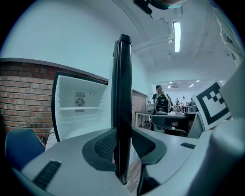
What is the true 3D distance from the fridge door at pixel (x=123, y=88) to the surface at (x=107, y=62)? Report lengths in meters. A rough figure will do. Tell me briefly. 1.0 m or so.
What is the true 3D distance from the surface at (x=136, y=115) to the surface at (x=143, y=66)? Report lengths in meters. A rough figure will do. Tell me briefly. 2.3 m or so.
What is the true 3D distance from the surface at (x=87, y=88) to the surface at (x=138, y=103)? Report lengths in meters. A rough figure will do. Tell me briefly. 1.9 m or so.
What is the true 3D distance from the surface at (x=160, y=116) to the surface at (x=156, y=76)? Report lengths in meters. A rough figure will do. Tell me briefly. 3.2 m or so.
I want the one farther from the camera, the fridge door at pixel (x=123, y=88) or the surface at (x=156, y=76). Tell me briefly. The surface at (x=156, y=76), by depth.
